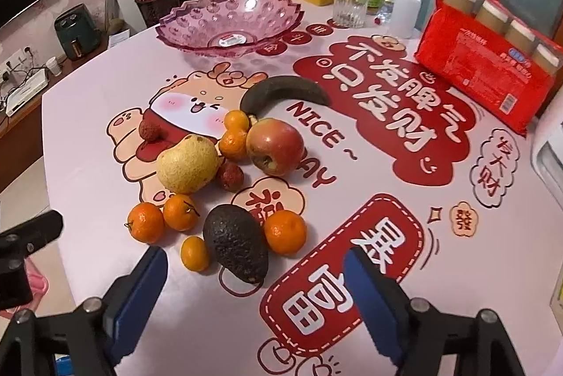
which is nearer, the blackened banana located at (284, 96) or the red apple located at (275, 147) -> The red apple is the nearer one.
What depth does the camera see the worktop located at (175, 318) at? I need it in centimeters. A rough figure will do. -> About 24 cm.
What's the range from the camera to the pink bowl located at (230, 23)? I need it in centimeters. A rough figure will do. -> Looks like 52 cm.
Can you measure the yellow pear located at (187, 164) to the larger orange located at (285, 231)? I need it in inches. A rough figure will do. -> It comes to 5 in.
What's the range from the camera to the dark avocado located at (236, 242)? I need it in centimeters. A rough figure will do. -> I'd say 24 cm.
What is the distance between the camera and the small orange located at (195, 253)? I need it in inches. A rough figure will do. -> Roughly 10 in.
